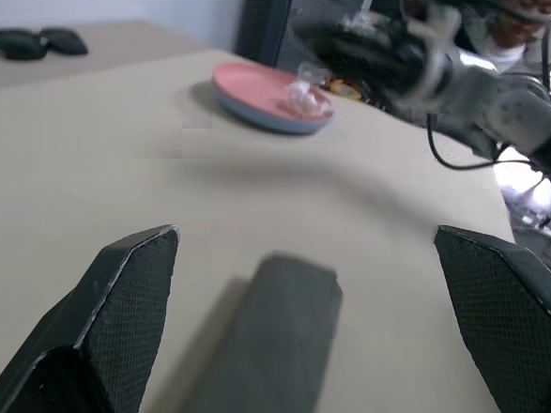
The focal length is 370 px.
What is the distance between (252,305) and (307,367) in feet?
0.15

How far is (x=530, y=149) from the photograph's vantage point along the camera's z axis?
321 millimetres

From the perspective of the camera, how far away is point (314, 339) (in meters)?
0.20

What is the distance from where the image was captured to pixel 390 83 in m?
0.31

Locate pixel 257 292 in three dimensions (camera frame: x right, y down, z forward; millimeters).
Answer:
(-11, 51, 220)

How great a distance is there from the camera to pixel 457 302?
9.1 centimetres

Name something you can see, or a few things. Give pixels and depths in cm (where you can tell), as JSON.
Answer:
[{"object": "case", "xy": [273, 344], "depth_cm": 19.4}, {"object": "person", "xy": [527, 7]}]

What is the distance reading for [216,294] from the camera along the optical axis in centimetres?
24.8

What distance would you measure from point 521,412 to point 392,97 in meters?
0.29

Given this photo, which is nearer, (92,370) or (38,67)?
(92,370)

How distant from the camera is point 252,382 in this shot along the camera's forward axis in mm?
176

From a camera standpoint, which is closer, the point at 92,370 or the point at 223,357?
the point at 92,370

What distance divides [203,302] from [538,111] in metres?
0.31

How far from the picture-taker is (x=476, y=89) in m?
0.32

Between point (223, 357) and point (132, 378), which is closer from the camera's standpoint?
point (132, 378)

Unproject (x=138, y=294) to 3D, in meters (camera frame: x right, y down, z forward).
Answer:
(-0.028, 0.018, 0.076)

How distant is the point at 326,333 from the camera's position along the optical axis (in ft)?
0.68

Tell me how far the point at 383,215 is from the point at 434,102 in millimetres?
122
